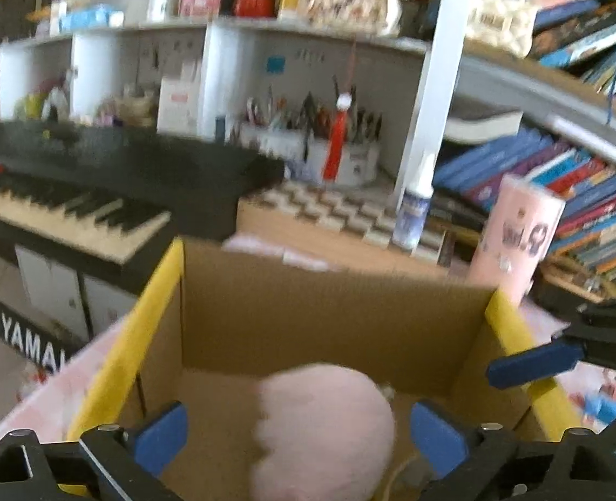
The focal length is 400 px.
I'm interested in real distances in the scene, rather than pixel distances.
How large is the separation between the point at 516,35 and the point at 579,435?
56.5 centimetres

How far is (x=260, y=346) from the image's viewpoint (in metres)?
0.295

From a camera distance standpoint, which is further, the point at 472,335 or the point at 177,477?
the point at 472,335

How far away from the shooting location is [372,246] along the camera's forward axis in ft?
1.575

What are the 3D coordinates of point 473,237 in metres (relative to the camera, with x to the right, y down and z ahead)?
(0.249, -0.025, 0.575)

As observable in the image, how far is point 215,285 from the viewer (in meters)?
0.272

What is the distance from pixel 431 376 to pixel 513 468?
0.244m

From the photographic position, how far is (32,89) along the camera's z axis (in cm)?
97.1

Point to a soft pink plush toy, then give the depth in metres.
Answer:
(326, 438), 0.194 metres

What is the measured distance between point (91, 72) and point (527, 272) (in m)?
1.001

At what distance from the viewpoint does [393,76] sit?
771 mm

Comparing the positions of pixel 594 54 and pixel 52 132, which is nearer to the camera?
pixel 594 54

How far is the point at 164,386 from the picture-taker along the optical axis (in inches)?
9.54

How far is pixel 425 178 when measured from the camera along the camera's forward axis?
0.449 m

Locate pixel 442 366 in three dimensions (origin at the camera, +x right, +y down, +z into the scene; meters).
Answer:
(0.108, 0.090, 0.301)

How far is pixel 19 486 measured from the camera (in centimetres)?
5.4

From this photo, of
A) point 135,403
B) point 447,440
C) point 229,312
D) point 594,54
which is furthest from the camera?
point 594,54

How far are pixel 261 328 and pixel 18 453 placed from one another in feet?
0.726
